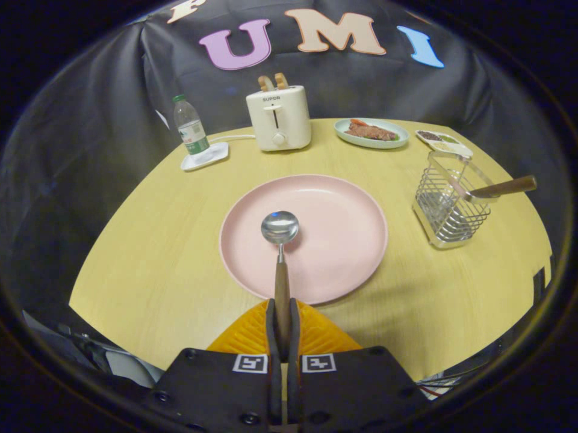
does the camera sit more than 9.3 centimeters from point <146, 281>
Yes or no?
Yes.
does the camera sit more than 23 centimeters from point <312, 172>
Yes or no?
Yes.
does the camera sit more than 30 centimeters from point <431, 211>
Yes or no?
No.
does the camera sit more than 50 centimeters from point <211, 228>
Yes or no?
No.
does the camera sit more than 60 centimeters from point <185, 166>
Yes or no?
No.
does the camera sit more than 25 centimeters from point <141, 193>
Yes or no?
Yes.
How much distance lies between point <141, 193> and point <185, 166>, point to point?
16.1 centimeters.
